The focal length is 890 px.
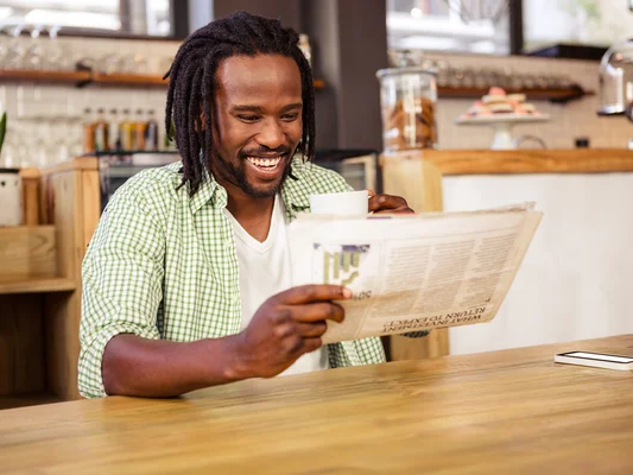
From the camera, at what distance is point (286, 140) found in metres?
1.49

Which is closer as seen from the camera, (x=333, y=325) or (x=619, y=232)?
(x=333, y=325)

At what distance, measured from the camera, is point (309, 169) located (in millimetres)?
1812

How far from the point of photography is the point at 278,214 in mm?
1682

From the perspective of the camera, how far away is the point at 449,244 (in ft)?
3.46

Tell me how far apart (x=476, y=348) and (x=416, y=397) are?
48.7 inches

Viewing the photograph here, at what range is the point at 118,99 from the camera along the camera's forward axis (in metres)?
5.00

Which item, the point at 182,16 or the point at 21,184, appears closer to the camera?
the point at 21,184

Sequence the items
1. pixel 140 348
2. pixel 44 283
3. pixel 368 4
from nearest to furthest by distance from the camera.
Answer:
pixel 140 348
pixel 44 283
pixel 368 4

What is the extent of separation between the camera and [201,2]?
473 centimetres

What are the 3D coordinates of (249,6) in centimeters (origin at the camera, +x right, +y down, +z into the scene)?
(-34, -119, 460)

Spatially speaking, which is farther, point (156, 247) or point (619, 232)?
point (619, 232)

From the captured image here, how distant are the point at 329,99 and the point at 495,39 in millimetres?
2038

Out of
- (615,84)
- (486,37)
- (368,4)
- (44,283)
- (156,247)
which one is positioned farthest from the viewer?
(486,37)

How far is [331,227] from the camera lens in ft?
3.19

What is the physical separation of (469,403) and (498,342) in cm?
130

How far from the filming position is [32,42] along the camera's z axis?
4.74 m

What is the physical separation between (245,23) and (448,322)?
2.19 ft

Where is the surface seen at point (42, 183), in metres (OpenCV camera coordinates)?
(-0.85, -0.17, 2.78)

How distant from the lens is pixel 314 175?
1790 millimetres

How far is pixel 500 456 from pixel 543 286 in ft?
5.33

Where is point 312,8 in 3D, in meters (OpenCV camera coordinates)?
(-0.02, -1.25, 4.89)

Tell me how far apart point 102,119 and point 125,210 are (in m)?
3.56
